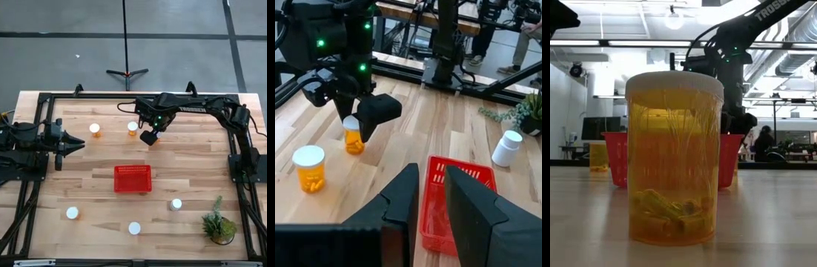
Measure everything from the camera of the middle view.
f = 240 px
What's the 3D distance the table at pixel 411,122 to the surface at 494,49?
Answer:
3.669 meters
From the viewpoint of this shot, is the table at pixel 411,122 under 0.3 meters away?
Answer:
No
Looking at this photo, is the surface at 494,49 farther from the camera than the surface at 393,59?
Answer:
Yes
